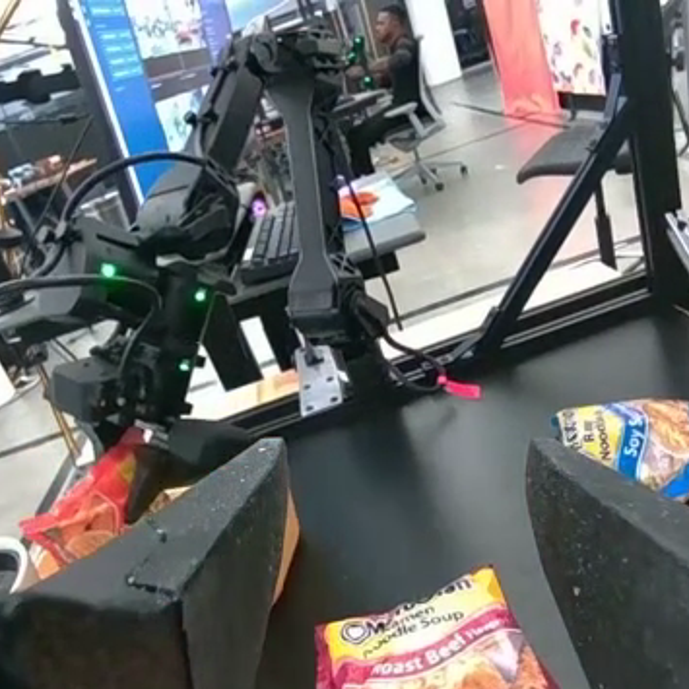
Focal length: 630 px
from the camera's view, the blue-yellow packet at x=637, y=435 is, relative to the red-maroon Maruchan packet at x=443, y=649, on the right.
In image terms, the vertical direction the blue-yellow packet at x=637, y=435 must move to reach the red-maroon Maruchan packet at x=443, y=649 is down.
